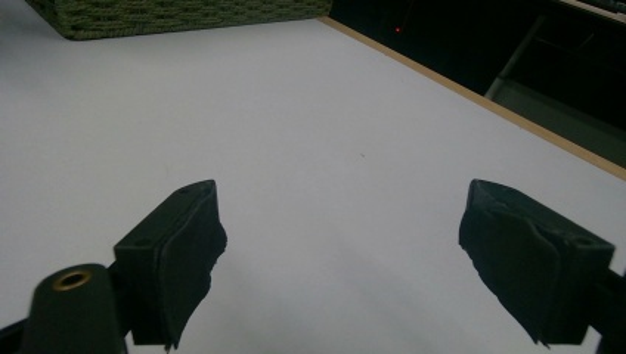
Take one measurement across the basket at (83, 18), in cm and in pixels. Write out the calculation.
Real size: about 28.7 cm
Edges: (46, 19), (290, 19)
Size in pixels = 290 - 46 = 244 px
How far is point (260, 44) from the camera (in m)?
0.380
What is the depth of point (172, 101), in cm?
25.5
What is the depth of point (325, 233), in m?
0.193
